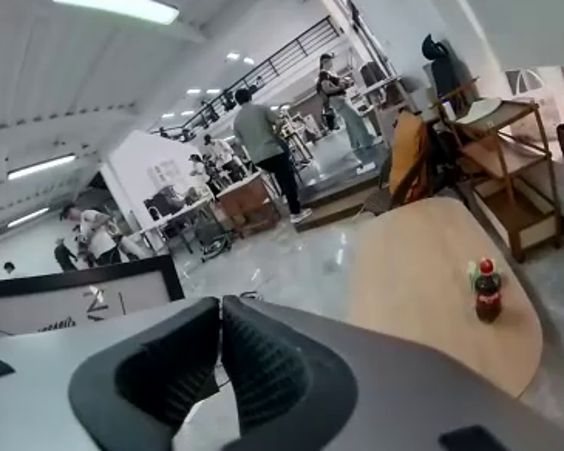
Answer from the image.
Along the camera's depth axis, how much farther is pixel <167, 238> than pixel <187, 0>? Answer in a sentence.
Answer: Along the depth axis, pixel <167, 238> lies beyond pixel <187, 0> by 2.70 m.
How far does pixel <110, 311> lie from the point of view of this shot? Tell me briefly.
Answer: Pixel <110, 311> is at a depth of 0.17 m.
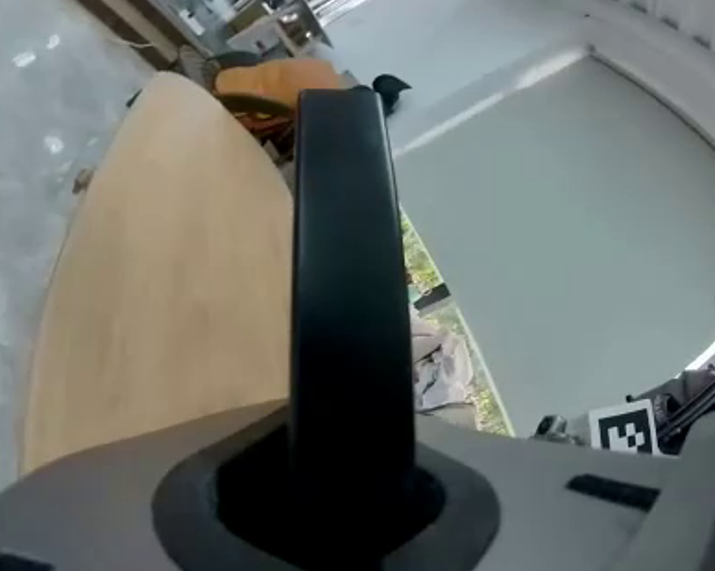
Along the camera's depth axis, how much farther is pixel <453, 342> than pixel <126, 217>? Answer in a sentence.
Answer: Along the depth axis, pixel <453, 342> lies beyond pixel <126, 217> by 0.89 m.
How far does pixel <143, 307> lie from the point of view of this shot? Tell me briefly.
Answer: Pixel <143, 307> is at a depth of 0.22 m.
